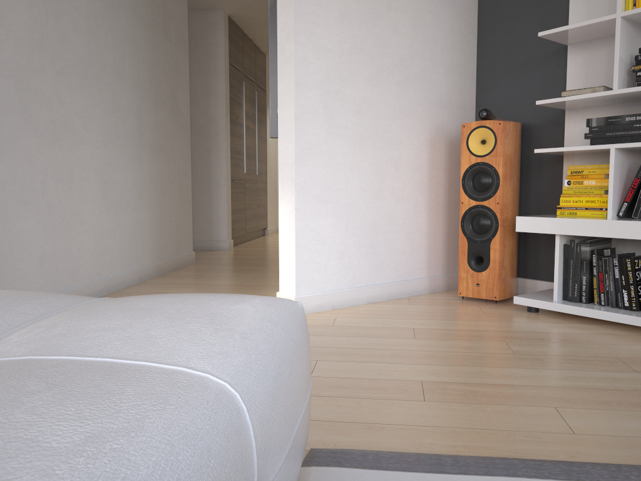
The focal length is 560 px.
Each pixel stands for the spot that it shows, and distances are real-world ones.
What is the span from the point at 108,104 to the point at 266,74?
14.9 feet

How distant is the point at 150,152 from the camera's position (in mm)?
4029

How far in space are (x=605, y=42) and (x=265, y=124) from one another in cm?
531

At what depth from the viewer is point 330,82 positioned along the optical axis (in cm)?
287

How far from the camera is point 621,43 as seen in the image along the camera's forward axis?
8.49ft

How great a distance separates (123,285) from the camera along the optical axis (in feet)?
11.8

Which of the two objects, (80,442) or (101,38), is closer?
(80,442)

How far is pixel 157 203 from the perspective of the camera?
416 centimetres

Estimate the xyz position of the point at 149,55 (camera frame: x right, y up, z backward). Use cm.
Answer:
(-123, 133, -399)

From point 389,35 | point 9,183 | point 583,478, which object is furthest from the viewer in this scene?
point 389,35

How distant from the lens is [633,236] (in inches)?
95.7

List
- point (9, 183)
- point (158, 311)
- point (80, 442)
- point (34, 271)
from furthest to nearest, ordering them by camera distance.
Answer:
point (34, 271) > point (9, 183) > point (158, 311) > point (80, 442)

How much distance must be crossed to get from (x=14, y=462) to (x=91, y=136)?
312 cm

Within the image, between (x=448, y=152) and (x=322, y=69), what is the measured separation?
1.07 meters

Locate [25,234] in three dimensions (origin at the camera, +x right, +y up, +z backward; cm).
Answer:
(-142, 3, -266)

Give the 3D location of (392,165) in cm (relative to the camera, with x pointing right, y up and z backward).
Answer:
(41, 43, -318)

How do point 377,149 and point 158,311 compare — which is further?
point 377,149

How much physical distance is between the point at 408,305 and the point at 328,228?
63 centimetres

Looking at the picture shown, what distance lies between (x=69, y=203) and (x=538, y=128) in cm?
270

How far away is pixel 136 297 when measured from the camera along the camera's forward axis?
103 centimetres

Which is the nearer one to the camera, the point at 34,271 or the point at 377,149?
the point at 34,271

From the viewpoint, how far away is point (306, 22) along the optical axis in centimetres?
276

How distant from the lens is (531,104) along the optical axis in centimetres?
329
